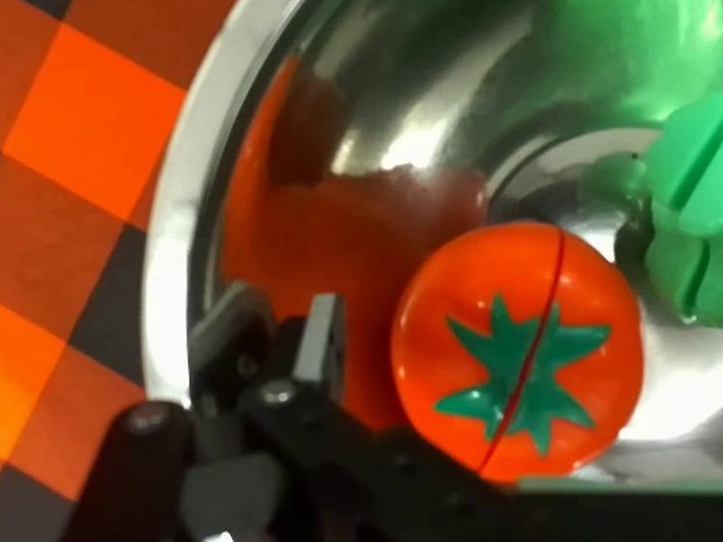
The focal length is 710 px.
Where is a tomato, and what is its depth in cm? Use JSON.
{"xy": [516, 359], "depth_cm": 15.7}
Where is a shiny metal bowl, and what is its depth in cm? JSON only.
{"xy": [391, 3], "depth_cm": 14.0}
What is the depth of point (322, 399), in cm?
11.5
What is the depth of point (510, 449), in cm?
15.8
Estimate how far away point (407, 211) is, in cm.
17.4
